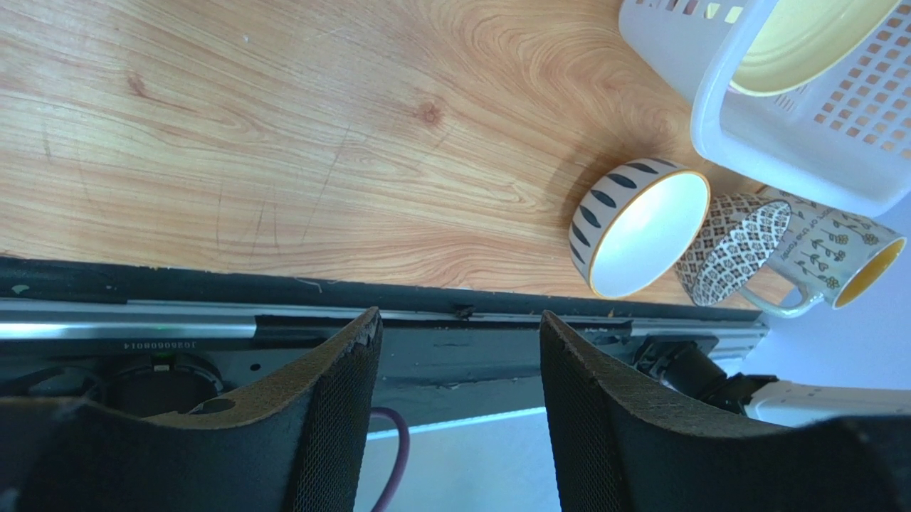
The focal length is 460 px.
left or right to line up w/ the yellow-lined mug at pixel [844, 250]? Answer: Right
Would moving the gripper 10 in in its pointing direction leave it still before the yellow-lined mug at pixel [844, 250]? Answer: No
